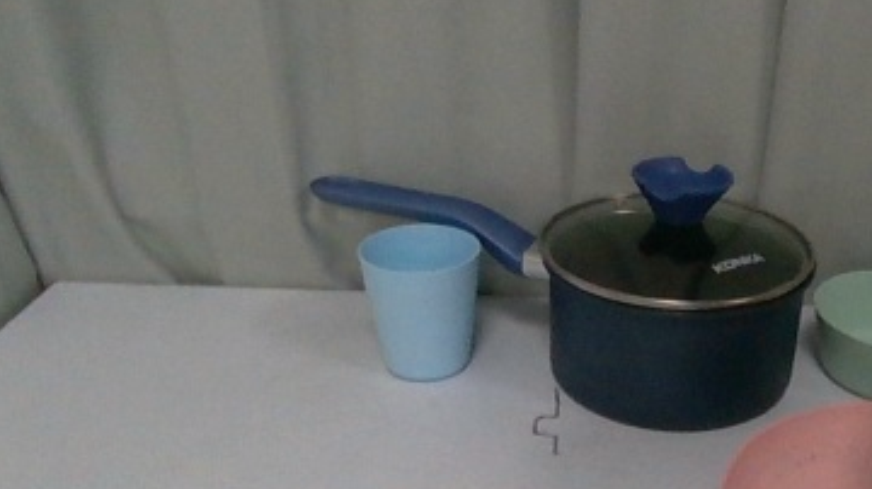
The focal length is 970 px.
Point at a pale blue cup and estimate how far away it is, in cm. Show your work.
Location: (417, 267)
Edge pixels: (419, 223), (419, 378)
Span in pixels = 378 - 223 = 155 px
Real span ≈ 10.2 cm
Distance = focal length · real span / span in pixels = 970 · 10.2 / 155 = 63.8 cm
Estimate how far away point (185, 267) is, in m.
0.72
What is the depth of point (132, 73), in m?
0.63
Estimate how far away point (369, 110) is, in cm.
62.7
